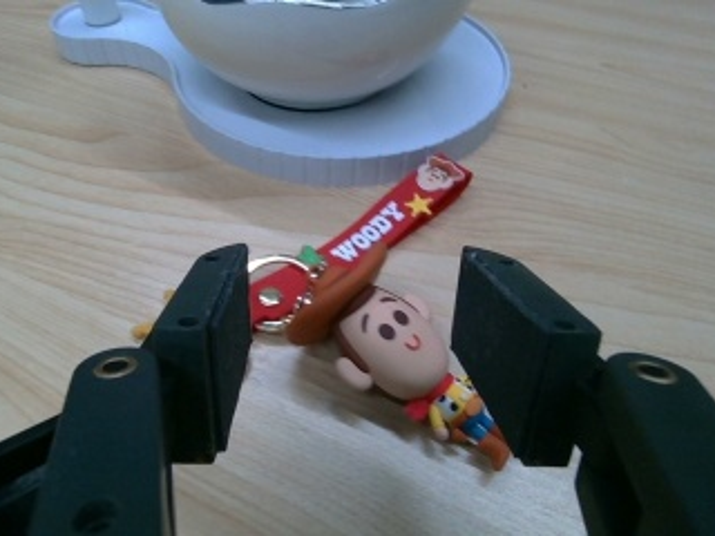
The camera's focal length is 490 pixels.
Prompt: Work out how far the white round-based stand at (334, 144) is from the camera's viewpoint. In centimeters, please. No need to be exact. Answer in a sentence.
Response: The distance from the camera to the white round-based stand at (334, 144) is 20 cm.

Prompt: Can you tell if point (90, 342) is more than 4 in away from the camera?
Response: Yes.

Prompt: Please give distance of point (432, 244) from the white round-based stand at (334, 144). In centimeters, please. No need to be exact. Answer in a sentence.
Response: Measured in 3D, the distance from point (432, 244) to the white round-based stand at (334, 144) is 6 cm.

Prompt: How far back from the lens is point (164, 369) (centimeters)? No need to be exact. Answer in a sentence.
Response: From the lens, point (164, 369) is about 7 cm away.

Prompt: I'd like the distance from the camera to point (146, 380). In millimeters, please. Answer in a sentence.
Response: The distance between the lens and point (146, 380) is 63 mm.

